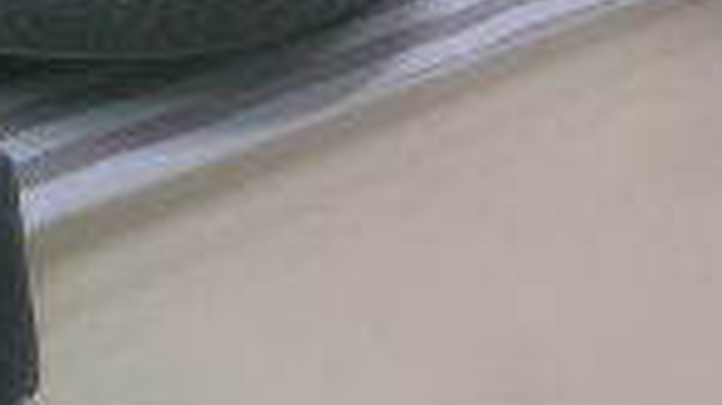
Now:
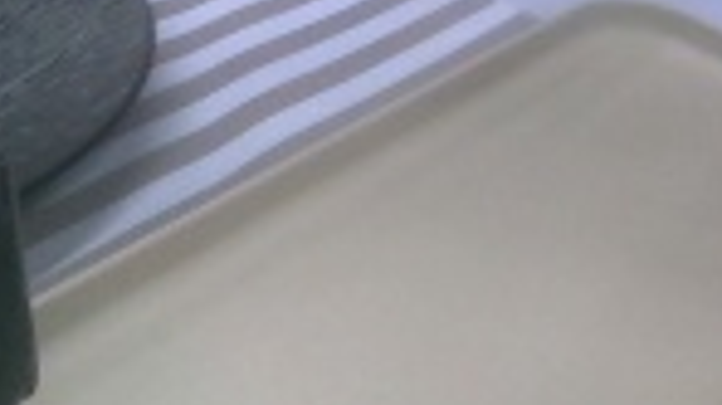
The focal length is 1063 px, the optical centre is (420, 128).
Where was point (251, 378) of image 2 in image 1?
[522, 186]
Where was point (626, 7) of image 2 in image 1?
out of view
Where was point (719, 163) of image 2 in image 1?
out of view
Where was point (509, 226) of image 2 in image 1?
out of view
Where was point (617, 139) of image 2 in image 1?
out of view
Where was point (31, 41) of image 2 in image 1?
out of view
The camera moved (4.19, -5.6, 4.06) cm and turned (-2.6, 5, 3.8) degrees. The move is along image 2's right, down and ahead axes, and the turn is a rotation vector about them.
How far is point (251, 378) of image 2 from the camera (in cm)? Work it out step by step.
Match in image 1: (522, 186)
Lens distortion: small
With the camera's turn undone = (522, 186) rotated by (2.6, -5, -3.8) degrees = (431, 134)
Shift in y = 134 - 378 = -244 px
Pixels from centre = 134 - 128 = 6 px
Depth = (focal length × move down - pixels from centre × move ahead) / shift = (1063 × (-5.6) - 6 × 4.06) / (-244) = (-5952.8 - 24.36) / (-244) = -5977.16 / (-244) = 24.5 cm
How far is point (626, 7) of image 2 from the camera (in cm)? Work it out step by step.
Match in image 1: out of view, so can't triangulate
Depth ≈ 40.5 cm
